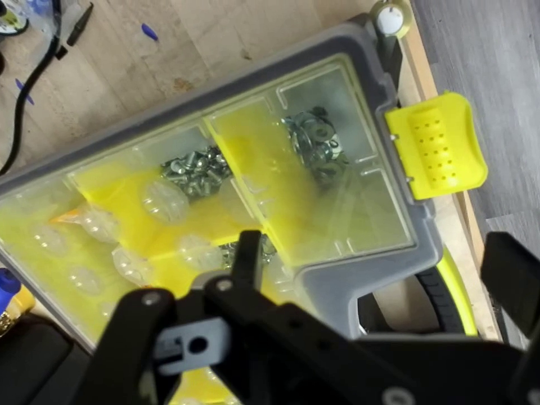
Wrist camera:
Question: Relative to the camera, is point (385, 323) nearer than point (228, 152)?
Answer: No

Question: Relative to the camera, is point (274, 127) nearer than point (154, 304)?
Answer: No

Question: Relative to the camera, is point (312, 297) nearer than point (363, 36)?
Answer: No

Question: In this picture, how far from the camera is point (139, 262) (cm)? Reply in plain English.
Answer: From the viewpoint of this photo, point (139, 262) is 29.4 cm away.

